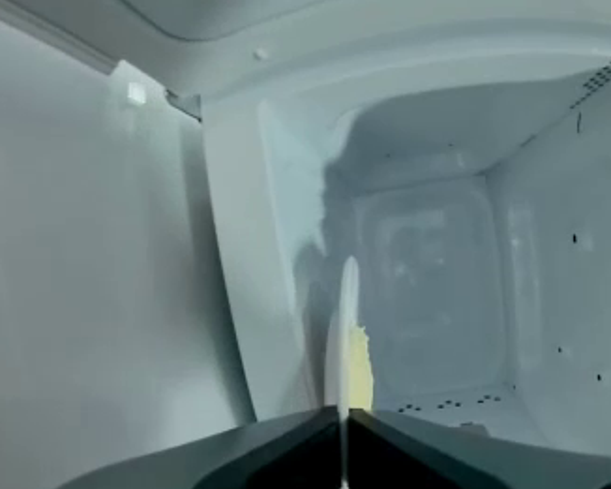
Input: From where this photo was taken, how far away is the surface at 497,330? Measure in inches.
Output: About 12.0 inches.
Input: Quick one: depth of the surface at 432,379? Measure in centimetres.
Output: Maybe 32.5 centimetres.
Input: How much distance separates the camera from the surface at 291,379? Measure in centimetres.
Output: Around 11.0 centimetres.
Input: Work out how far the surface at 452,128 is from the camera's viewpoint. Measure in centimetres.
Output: The surface at 452,128 sits about 20.0 centimetres away.
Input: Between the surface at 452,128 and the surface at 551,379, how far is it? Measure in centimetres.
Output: Roughly 26.2 centimetres in a straight line.
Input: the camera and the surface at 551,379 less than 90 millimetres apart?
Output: no
